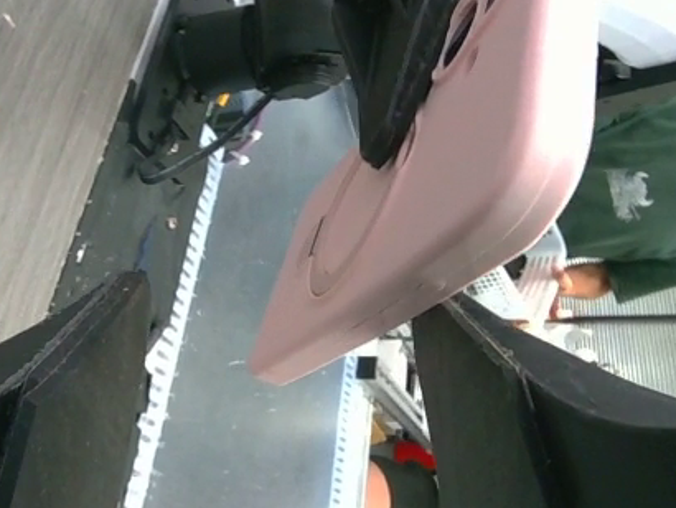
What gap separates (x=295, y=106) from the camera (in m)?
0.706

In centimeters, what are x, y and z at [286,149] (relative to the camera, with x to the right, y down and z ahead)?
(-5.5, -11.0, 67.1)

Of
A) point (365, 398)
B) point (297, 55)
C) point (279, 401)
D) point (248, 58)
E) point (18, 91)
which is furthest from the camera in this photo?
point (365, 398)

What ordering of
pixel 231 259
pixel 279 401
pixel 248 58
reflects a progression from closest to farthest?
pixel 248 58 < pixel 231 259 < pixel 279 401

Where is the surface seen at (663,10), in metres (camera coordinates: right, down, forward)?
(0.213, -0.159, 0.424)

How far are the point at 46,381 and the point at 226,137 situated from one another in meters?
0.402

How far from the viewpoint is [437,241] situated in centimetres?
10.6

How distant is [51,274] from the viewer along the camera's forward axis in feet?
1.176

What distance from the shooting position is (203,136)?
512 mm

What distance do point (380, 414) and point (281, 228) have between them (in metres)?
0.396

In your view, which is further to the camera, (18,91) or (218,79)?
(218,79)

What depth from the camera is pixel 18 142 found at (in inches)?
13.28

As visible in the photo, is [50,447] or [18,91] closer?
[50,447]

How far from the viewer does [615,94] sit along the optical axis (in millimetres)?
507

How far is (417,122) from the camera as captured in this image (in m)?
0.144

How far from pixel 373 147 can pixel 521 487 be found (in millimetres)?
90

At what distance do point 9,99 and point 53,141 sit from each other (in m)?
0.036

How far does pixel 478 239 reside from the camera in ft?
0.328

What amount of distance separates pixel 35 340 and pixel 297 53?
1.149ft

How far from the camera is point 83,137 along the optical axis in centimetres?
38.6

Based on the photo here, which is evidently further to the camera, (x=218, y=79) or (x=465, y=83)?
(x=218, y=79)

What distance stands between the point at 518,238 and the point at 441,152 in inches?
1.09

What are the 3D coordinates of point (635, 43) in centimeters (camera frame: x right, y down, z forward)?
(20.5, -14.5, 44.9)
